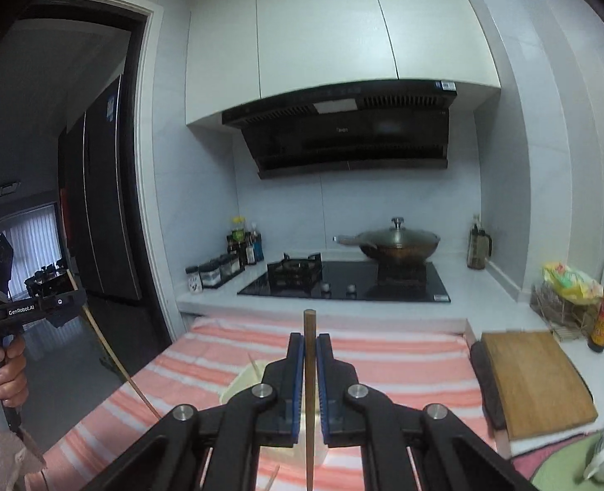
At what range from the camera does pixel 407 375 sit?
1.585 feet

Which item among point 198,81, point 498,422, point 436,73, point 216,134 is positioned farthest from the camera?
point 216,134

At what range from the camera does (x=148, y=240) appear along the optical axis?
2.690 ft

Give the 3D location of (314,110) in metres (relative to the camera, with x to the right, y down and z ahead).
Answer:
(0.044, -0.530, 0.903)

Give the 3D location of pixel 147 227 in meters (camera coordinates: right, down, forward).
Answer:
(-0.562, -0.079, 0.809)

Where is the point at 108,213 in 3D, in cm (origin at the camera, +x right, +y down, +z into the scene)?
(-86.3, -16.9, 90.2)

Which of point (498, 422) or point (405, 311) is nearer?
point (498, 422)

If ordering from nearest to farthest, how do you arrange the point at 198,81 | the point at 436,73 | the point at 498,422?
the point at 498,422 < the point at 436,73 < the point at 198,81

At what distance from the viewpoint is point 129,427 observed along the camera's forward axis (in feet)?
1.156

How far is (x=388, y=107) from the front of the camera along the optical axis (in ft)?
2.772

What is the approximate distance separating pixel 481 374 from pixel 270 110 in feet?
3.392

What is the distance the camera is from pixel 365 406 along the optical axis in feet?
0.204

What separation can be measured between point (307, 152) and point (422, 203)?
57.1 centimetres

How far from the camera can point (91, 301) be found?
1.181 metres

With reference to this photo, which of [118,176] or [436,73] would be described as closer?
[436,73]

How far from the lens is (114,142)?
0.802m

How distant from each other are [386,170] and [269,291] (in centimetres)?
75.5

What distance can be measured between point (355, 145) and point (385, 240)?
17.20 inches

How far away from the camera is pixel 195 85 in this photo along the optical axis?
91.3 cm

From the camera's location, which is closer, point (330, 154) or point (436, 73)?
point (436, 73)

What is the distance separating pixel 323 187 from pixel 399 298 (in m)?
0.683

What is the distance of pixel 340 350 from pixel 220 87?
1.063 metres

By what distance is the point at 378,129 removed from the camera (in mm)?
924
